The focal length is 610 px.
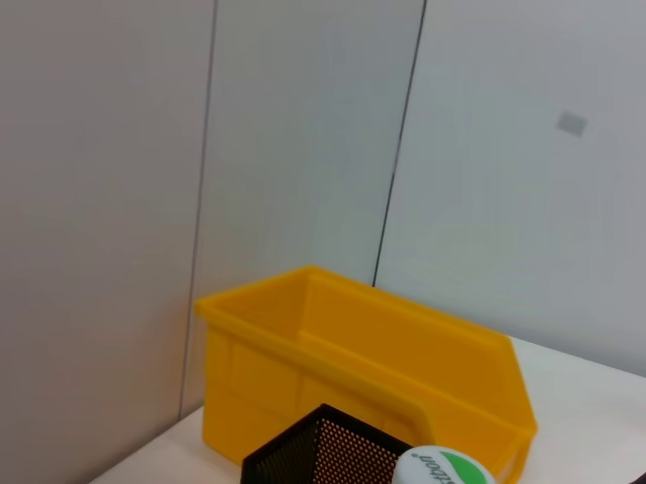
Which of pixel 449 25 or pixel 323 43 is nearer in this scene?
pixel 323 43

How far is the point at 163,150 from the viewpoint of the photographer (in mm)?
413

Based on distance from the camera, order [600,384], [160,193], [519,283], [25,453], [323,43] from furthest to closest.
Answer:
[519,283] → [600,384] → [323,43] → [160,193] → [25,453]

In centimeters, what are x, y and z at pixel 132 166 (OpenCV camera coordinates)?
(-11.6, -4.9, 39.2)

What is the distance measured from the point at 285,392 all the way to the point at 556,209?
0.471 metres

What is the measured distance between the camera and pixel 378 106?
713 mm

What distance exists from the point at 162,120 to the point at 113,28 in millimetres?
68

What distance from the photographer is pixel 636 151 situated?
2.263ft

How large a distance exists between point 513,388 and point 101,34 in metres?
0.358

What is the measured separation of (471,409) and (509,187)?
1.214 ft

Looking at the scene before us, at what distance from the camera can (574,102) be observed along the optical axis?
27.75 inches

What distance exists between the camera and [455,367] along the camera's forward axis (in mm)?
470

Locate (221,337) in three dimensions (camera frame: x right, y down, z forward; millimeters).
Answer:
(-67, 66, 435)

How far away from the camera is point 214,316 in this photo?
1.404 feet

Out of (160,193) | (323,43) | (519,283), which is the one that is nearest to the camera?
(160,193)

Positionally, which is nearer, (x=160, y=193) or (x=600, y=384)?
(x=160, y=193)

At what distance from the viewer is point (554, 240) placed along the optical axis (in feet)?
2.450

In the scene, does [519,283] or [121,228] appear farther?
[519,283]

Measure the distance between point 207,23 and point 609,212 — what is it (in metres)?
0.519

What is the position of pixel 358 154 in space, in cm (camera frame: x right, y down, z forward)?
(4.9, -10.2, 69.8)

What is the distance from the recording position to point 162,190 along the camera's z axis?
0.422 meters

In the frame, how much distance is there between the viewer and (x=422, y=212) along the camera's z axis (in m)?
0.810

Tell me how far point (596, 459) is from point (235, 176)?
38.7 centimetres
